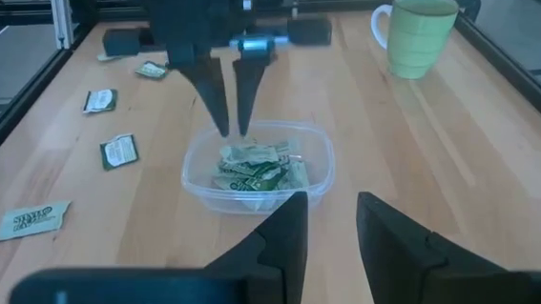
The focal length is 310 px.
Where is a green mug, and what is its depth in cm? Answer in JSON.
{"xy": [422, 13], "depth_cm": 40.5}
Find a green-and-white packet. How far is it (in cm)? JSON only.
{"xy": [118, 150], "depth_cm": 37.2}
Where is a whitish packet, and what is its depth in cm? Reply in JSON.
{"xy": [28, 221], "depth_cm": 30.4}
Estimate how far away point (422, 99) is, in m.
0.45
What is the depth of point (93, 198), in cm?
32.5
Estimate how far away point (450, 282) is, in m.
0.05
